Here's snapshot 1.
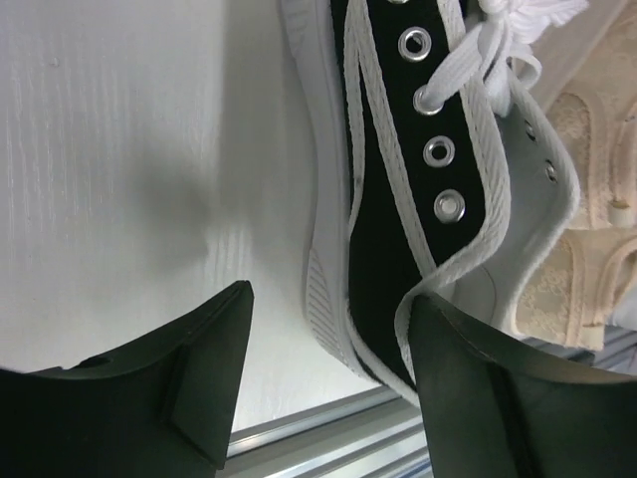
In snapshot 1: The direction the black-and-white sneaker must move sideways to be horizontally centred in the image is left.
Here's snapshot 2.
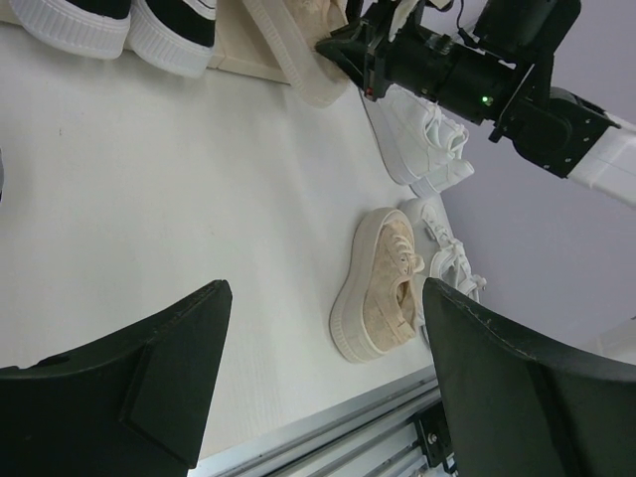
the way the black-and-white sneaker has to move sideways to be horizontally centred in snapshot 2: right.
